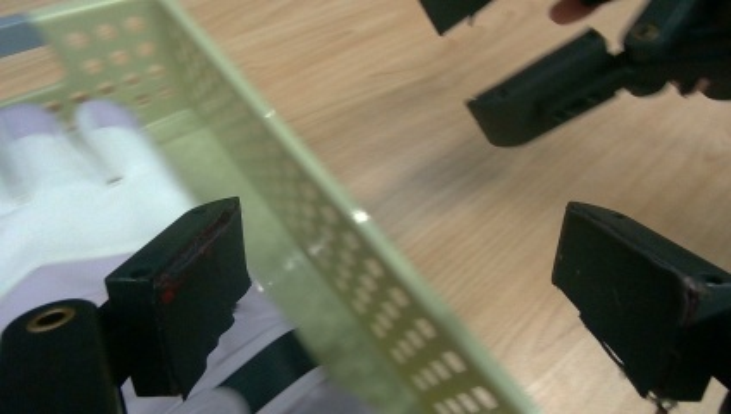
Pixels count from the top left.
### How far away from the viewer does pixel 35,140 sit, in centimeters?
15.8 centimeters

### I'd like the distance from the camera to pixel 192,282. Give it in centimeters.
6.8 centimeters

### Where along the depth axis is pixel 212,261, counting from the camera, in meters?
0.074 meters

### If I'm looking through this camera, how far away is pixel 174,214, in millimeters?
150 millimeters

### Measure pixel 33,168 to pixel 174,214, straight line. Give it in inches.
2.3 inches

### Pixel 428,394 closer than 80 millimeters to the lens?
No

